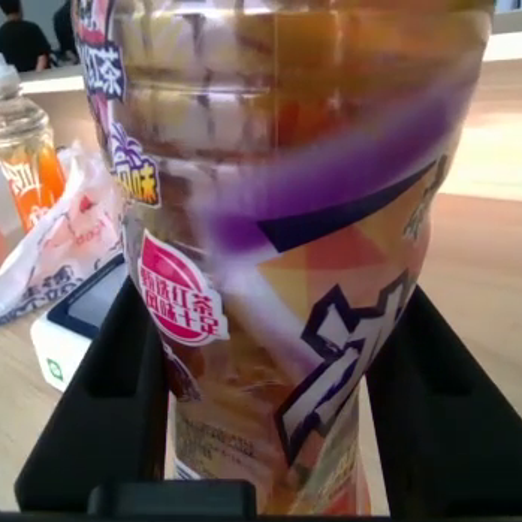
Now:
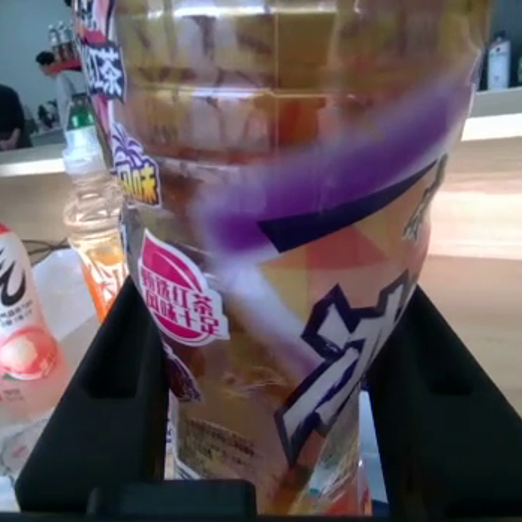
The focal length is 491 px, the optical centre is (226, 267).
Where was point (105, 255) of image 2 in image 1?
[12, 157]
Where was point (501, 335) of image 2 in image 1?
hidden
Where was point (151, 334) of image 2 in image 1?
on the gripper
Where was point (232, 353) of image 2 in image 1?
on the gripper
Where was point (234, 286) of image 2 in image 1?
moved
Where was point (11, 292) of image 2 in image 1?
out of view
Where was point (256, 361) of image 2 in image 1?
on the gripper
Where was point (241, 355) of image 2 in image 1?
on the gripper
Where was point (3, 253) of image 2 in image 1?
out of view
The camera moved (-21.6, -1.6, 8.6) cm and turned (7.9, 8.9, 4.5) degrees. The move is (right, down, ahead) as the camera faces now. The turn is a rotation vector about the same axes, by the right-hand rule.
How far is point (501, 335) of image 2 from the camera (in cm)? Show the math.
In image 1: hidden, so can't triangulate
Depth by eye ≈ 43.3 cm
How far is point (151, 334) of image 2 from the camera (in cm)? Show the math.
In image 1: it moves with the camera, so can't triangulate
Depth by eye ≈ 9.2 cm
